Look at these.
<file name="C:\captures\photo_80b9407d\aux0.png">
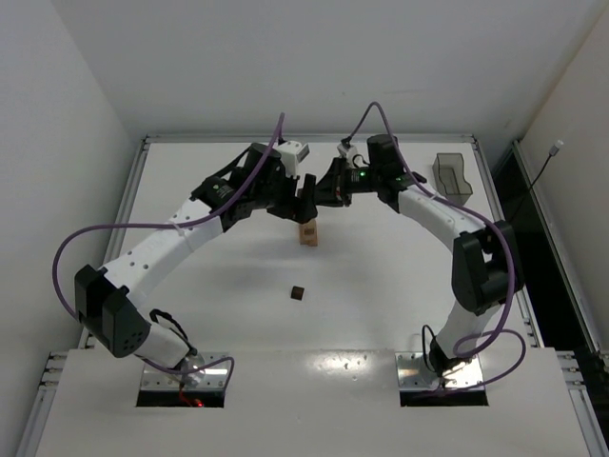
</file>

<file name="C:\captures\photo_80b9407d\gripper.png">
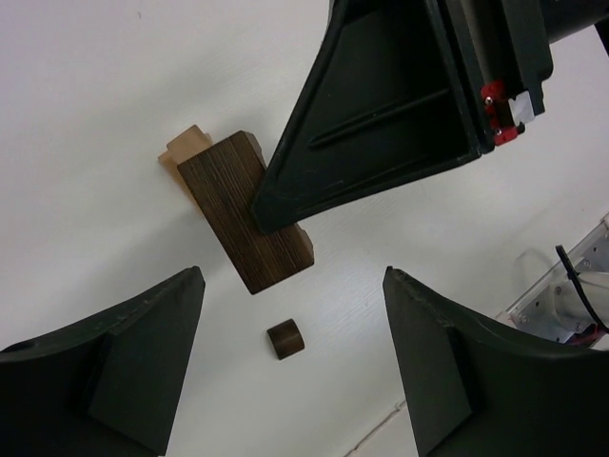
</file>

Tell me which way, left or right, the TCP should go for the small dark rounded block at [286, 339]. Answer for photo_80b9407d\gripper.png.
My answer: left.

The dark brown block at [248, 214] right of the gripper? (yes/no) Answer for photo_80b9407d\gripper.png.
no

